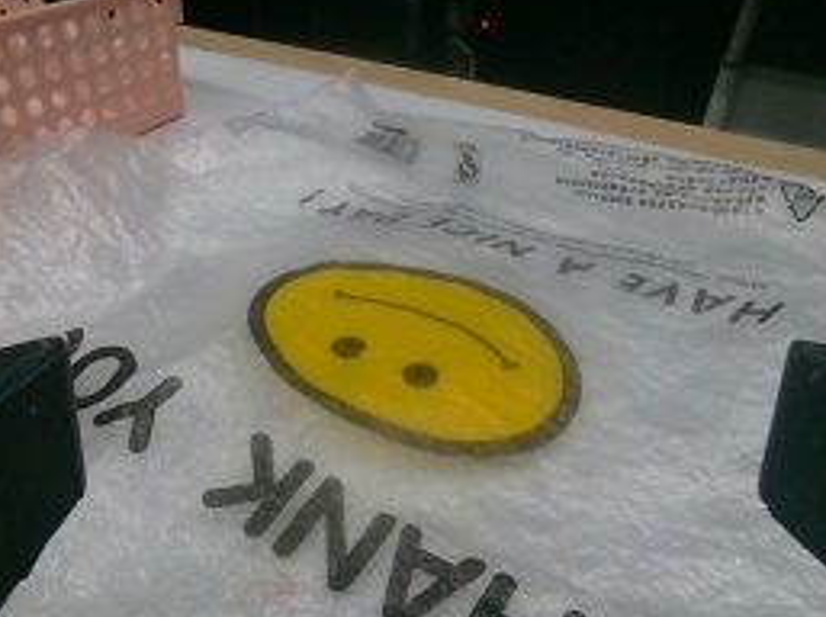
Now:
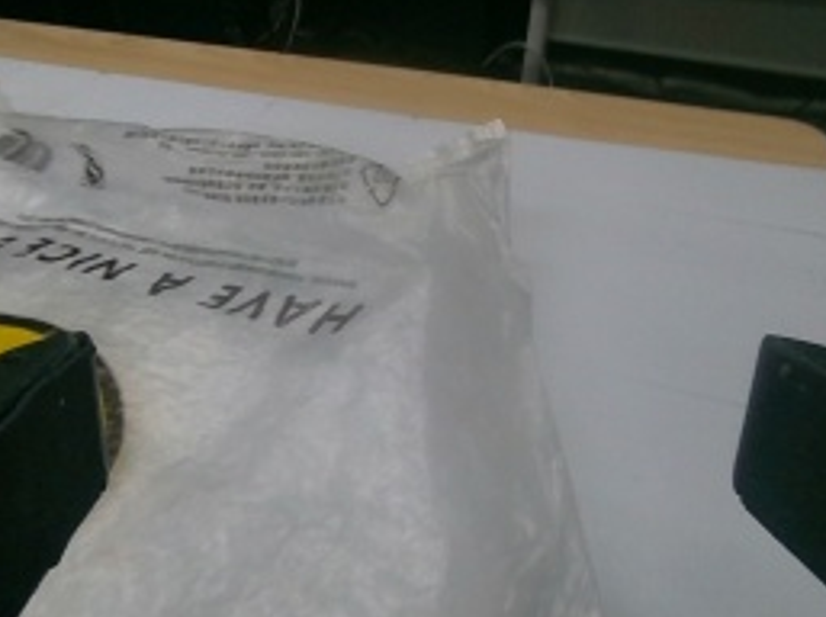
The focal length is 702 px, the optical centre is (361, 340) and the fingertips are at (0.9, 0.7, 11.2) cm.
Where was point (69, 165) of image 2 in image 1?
[440, 162]
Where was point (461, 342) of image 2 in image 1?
out of view
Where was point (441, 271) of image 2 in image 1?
out of view
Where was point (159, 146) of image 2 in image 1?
[556, 150]
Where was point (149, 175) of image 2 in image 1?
[538, 175]
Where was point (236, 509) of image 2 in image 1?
[710, 451]
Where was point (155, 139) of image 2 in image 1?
[553, 145]
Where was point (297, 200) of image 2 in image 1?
[707, 208]
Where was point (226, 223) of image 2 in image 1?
[619, 223]
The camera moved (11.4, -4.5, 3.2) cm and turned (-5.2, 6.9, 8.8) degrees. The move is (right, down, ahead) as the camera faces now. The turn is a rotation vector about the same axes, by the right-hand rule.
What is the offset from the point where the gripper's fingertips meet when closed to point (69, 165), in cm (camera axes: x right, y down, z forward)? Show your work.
Same point in image 1: (440, 162)
Lens distortion: small
Corrected for the turn = (440, 162) rotated by (5.2, -6.9, -8.8) degrees = (323, 90)
Parallax in x = 323 - 69 = 254 px
Pixels from centre = 323 - 361 = -38 px
Depth = (focal length * move right - pixels from centre * move ahead) / parallax = (702 * 11.4 - (-38) * 3.2) / 254 = (8002.8 - (-121.6)) / 254 = 8124.4 / 254 = 32.0 cm
Right of the camera = (x - centre x) * depth / focal length = (69 - 361) * 32.0 / 702 = -13.3 cm
Down from the camera = (y - centre y) * depth / focal length = (165 - 340) * 32.0 / 702 = -8.0 cm
From the fingertips = (right, down, depth) - fingertips = (-13.3, -8.0, 32.0) - (0.9, 0.7, 11.2) = (-14.2, -8.7, 20.8) cm
Between the fingers? no
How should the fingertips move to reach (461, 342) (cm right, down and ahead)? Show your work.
Same point in image 1: out of view, so can't triangulate
Depth ~ 21.4 cm
Right of the camera = (x - centre x) * depth / focal length = (461 - 361) * 21.4 / 702 = 3.0 cm
Down from the camera = (y - centre y) * depth / focal length = (342 - 340) * 21.4 / 702 = 0.1 cm
From the fingertips = (right, down, depth) - fingertips = (3.0, 0.1, 21.4) - (0.9, 0.7, 11.2) = (2.1, -0.6, 10.2) cm
Between the fingers? no
